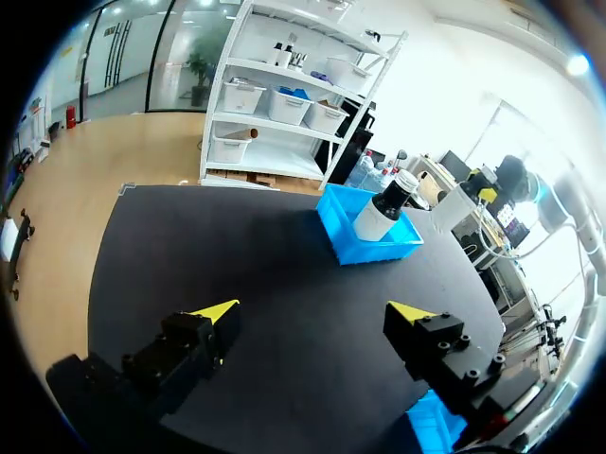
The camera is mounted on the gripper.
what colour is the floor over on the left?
the floor on the left is a light tan colour.
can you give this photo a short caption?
a robot's grippers wait over a dark table in a bright workspace.
The point at (x=454, y=207) and the spot at pixel (x=402, y=134): which is further from the camera?
the spot at pixel (x=402, y=134)
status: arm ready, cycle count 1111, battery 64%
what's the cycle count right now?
the cycle count is 1111.
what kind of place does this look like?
it looks like a bright lab or office with shelves and glass walls.
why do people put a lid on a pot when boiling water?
a lid keeps the heat in, so the water boils faster.
